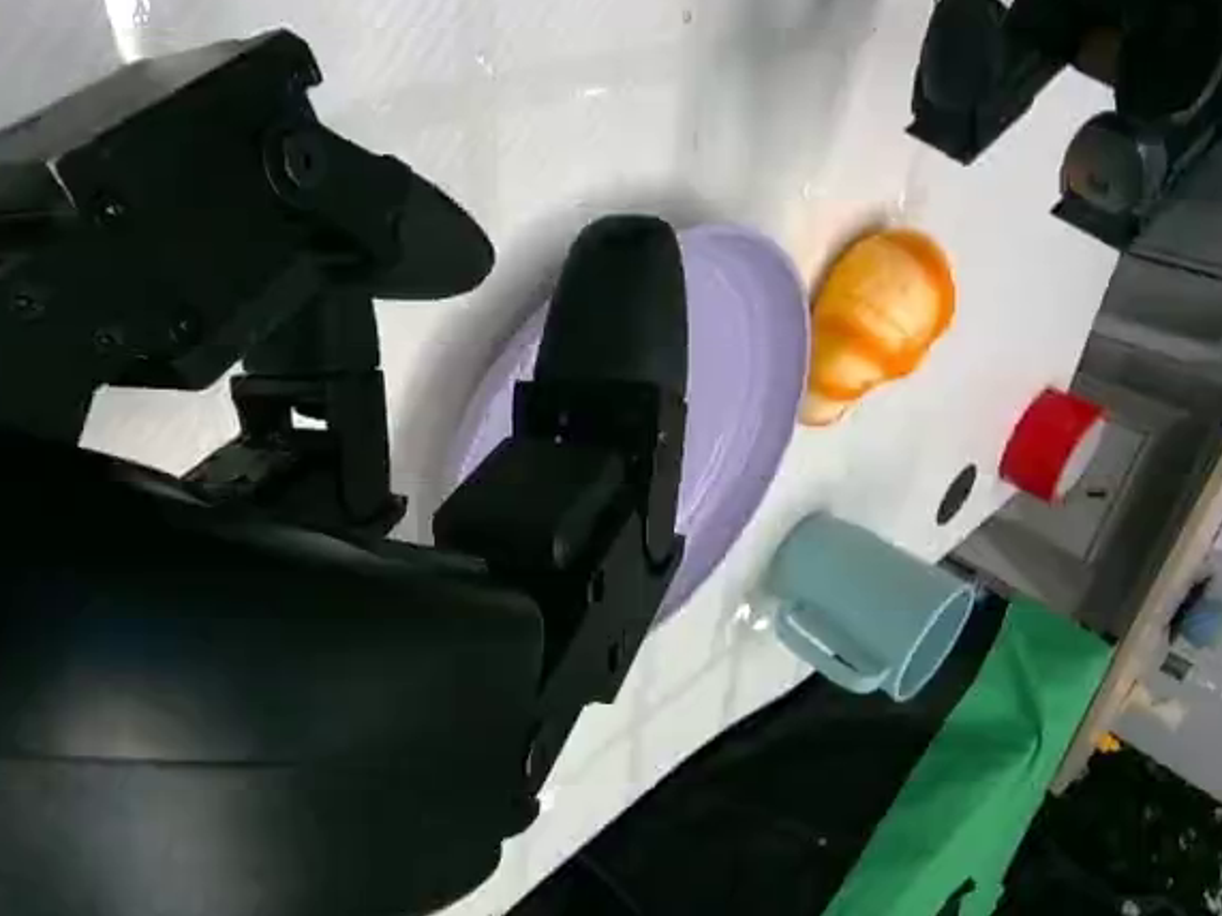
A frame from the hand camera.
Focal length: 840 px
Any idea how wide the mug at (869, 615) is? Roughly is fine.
About 12 cm, judging by the image.
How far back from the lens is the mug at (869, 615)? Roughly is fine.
47 cm from the camera.
